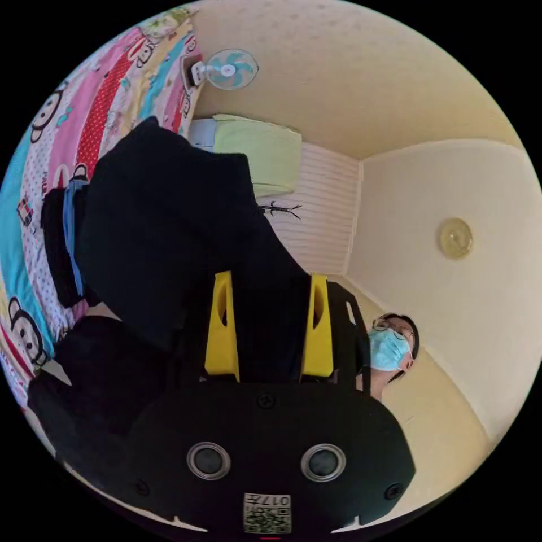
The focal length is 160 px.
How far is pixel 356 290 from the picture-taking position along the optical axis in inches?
90.75
